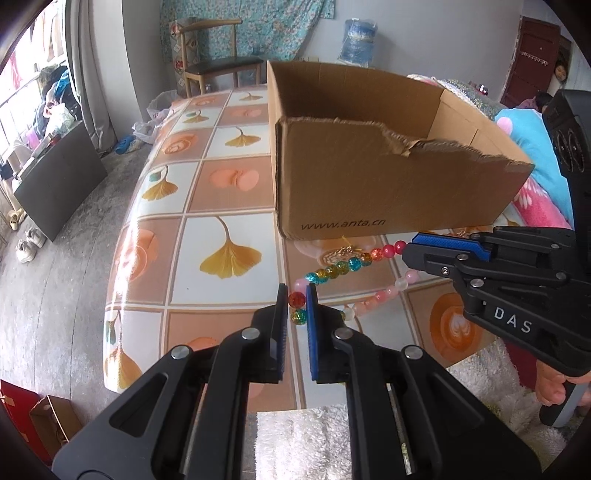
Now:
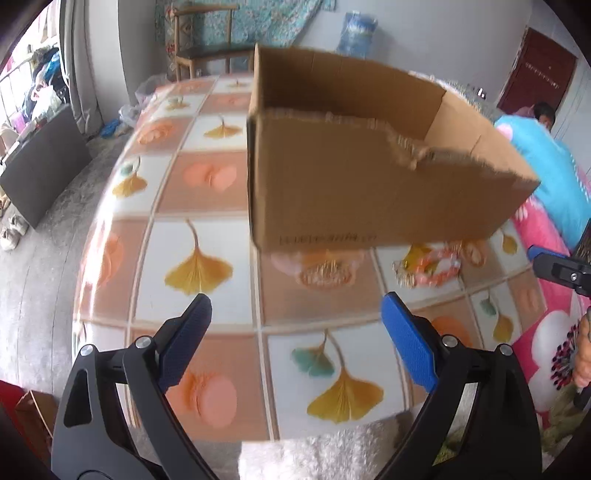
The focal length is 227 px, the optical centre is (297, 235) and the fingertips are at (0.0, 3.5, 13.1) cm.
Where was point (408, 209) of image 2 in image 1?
[409, 195]
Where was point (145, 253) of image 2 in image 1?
[180, 246]
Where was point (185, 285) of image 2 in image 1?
[218, 271]
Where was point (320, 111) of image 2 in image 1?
[330, 117]
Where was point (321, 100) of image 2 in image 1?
[329, 108]
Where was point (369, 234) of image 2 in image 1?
[378, 220]
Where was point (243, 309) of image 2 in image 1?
[272, 288]
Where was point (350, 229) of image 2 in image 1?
[361, 216]
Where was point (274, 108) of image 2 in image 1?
[295, 114]
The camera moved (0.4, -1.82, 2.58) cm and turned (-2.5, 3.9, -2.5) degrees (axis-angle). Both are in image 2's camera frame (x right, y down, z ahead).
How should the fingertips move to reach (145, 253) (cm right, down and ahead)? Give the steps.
In image 1: (180, 246)
Lens distortion: too large to triangulate
Depth ≈ 15.5 cm
Right of the camera ≈ -12.4 cm
Down from the camera ≈ 1.5 cm
From the fingertips = (right, down, depth) - fingertips = (-12.4, 1.5, 15.5) - (0.0, 3.5, 13.1) = (-12.4, -2.0, 2.4) cm
Between the fingers? no
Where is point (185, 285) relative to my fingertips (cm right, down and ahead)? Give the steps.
In image 1: (218, 271)
Lens distortion: too large to triangulate
Depth ≈ 14.8 cm
Right of the camera ≈ -8.2 cm
Down from the camera ≈ 3.7 cm
From the fingertips = (right, down, depth) - fingertips = (-8.2, 3.7, 14.8) - (0.0, 3.5, 13.1) = (-8.2, 0.2, 1.7) cm
Between the fingers? no
